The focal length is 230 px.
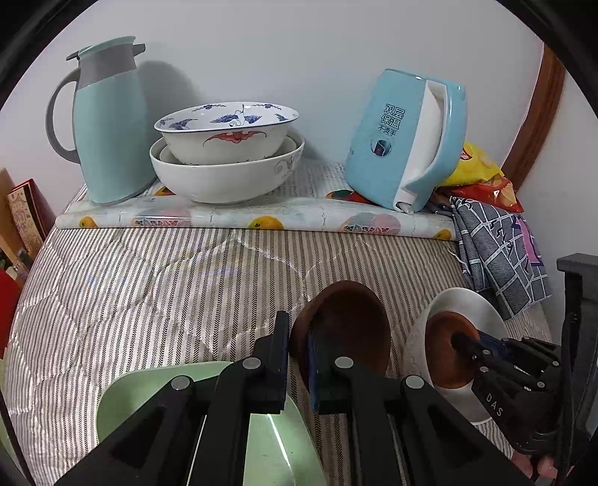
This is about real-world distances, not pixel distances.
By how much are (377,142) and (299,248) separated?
0.173 m

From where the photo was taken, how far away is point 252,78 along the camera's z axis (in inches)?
10.57

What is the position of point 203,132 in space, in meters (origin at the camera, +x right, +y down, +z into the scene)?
(-0.084, -0.118, 0.176)

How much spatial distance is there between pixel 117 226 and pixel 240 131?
19.2 centimetres

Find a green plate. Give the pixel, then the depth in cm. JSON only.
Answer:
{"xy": [261, 429], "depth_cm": 12.7}

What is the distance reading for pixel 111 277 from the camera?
0.615ft

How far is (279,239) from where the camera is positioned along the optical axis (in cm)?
25.2

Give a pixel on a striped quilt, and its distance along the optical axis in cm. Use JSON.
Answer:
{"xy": [149, 292], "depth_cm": 19.0}

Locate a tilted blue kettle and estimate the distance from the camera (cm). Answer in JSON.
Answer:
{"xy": [404, 138], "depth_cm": 23.0}

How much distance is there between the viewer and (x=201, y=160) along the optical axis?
202 mm

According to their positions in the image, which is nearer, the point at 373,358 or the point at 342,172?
the point at 373,358

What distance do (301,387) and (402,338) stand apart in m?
0.108

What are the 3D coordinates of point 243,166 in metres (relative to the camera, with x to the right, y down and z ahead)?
(-0.048, -0.085, 0.193)

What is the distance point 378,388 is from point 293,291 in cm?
15.5

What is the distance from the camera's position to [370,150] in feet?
0.882

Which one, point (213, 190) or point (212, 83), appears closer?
point (213, 190)

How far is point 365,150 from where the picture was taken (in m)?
0.276

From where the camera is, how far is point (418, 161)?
0.230m

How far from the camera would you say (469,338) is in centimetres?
14.6

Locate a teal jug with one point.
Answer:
[108,123]

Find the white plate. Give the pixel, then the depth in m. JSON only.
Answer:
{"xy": [467, 310], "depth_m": 0.169}

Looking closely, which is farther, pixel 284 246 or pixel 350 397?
pixel 284 246

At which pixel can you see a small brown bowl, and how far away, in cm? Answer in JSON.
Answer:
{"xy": [347, 325], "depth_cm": 12.8}
